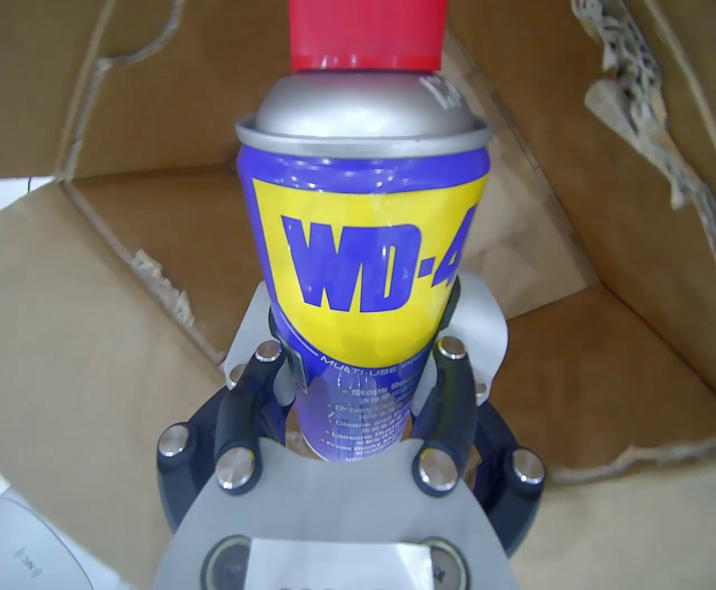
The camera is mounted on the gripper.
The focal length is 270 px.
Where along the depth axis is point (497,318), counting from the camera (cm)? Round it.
It's 9 cm away.
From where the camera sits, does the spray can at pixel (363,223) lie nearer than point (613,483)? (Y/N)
Y
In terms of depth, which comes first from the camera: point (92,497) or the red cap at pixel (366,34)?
Should be the red cap at pixel (366,34).
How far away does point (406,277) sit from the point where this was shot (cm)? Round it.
Its depth is about 7 cm.
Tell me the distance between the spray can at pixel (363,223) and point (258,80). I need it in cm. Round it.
Best guess: 22 cm.
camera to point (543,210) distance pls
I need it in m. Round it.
0.20 m, roughly.
